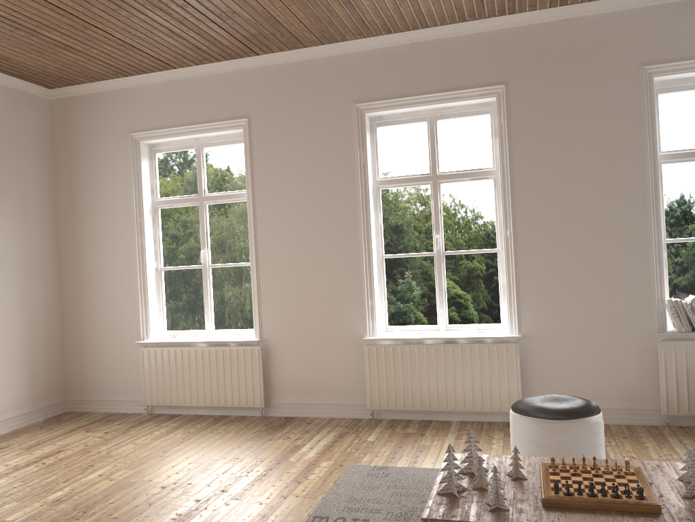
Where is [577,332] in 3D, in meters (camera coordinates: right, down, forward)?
(1.73, 0.53, 4.51)

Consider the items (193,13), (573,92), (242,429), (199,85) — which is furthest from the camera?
(199,85)

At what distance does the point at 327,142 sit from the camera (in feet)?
16.6

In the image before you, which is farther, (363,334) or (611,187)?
(363,334)

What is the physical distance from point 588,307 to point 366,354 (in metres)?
1.74

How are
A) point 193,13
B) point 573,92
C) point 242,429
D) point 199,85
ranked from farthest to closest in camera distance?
point 199,85 > point 242,429 > point 573,92 > point 193,13

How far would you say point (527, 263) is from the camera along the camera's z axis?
4608 millimetres

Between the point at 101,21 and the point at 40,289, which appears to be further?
the point at 40,289

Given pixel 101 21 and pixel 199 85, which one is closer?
pixel 101 21

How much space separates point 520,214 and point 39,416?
15.0ft

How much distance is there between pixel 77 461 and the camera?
4.25m

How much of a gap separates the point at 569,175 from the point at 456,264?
3.65 ft

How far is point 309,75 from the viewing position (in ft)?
16.7

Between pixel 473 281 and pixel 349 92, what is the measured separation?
1.86 m

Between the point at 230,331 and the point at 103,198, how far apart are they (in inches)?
68.9

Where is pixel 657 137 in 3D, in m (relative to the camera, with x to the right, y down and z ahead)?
(2.31, -0.92, 4.49)

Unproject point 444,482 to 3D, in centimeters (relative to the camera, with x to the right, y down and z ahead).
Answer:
(41, 94, 256)

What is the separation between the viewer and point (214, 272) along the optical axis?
5595 millimetres

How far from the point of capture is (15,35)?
443 cm

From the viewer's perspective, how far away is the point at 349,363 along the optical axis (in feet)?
16.5

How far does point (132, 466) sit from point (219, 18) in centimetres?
319

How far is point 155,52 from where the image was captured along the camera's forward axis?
493cm

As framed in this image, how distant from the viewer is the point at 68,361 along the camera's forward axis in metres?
5.82
